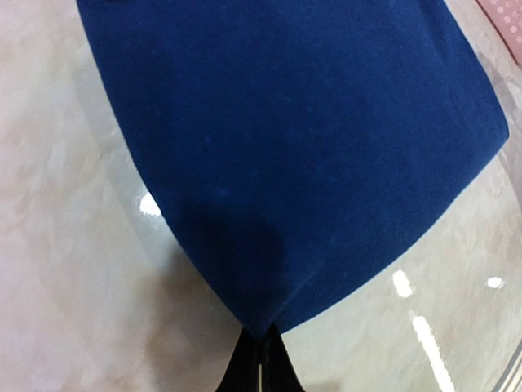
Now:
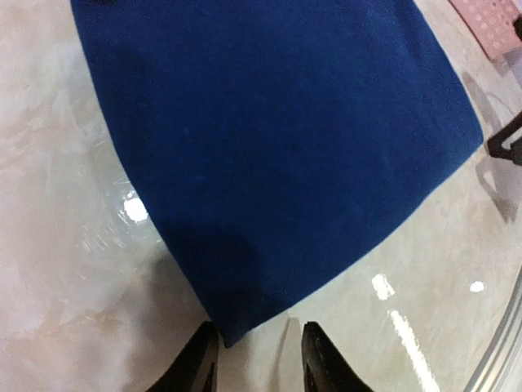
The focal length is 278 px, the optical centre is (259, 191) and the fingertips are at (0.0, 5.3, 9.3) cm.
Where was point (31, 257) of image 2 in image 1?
[46, 319]
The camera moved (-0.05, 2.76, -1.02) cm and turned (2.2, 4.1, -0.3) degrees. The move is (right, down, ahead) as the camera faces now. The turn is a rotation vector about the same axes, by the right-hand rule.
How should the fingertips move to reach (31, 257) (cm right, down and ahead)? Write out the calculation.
Match in image 1: (46, 319)
Lens distortion: too large to triangulate
Depth: about 7.8 cm
Right of the camera: about -8.6 cm
Down from the camera: about 2.5 cm
Offset = (right, down, depth) - fingertips = (-8.6, 2.5, 7.8) - (0.0, 5.3, 9.3) = (-8.6, -2.8, -1.5) cm
Between the fingers? no
